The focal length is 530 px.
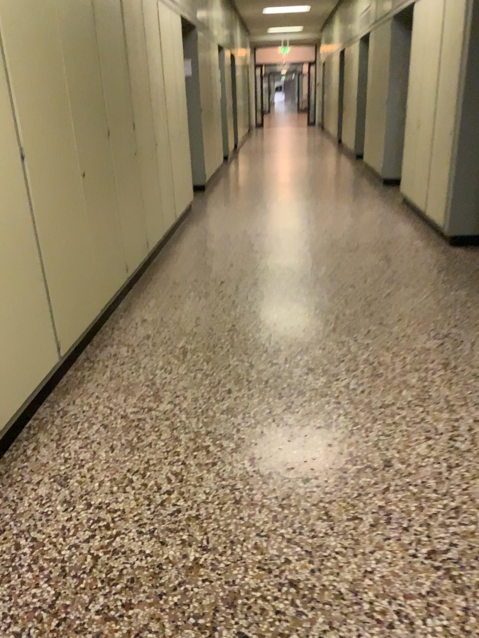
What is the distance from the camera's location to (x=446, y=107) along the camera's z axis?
4594 mm

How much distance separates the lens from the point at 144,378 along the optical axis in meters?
2.81

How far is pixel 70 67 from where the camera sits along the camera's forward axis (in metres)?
2.85

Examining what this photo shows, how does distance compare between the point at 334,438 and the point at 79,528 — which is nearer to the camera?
the point at 79,528

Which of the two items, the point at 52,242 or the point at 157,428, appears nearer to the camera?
the point at 157,428

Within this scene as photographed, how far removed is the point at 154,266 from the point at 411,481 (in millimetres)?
3145

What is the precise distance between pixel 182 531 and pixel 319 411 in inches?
36.0

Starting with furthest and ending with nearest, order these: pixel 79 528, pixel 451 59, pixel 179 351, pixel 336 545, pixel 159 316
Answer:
pixel 451 59
pixel 159 316
pixel 179 351
pixel 79 528
pixel 336 545

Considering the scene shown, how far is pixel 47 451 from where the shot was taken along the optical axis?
2236 millimetres

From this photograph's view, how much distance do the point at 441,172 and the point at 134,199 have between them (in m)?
2.71

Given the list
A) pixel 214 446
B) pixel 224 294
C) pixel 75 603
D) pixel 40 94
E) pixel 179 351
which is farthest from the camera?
pixel 224 294

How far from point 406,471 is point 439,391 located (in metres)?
0.65

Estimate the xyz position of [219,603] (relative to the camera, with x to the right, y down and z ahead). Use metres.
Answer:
(-0.05, 0.85, 1.54)

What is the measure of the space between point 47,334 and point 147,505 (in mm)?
1053

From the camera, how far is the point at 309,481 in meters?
2.01

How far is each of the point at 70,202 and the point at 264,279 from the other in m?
1.82

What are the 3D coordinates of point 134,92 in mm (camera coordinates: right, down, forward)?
(-810, -1718, 4156)

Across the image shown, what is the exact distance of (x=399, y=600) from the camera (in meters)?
1.52

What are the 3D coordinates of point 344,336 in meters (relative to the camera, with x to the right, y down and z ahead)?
(0.64, 0.15, 3.21)

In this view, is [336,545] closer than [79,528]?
Yes

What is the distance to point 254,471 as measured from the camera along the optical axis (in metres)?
2.08

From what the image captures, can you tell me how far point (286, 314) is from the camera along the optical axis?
3.58 m

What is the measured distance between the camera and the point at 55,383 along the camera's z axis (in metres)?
2.74
